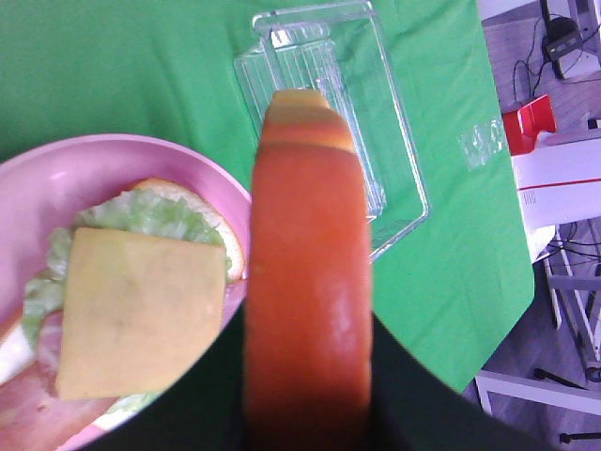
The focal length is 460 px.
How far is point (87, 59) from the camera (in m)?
0.271
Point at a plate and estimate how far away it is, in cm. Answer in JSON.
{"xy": [54, 180], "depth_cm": 24.2}
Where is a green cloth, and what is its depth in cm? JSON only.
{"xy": [109, 66], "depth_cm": 28.0}
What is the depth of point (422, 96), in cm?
51.7
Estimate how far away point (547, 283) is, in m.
2.346
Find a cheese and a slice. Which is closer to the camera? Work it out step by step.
Cheese: pixel (145, 295), depth ≈ 24.8 cm
Slice: pixel (307, 340), depth ≈ 7.0 cm
Compare the depths: 7.0 < 24.8
Answer: slice
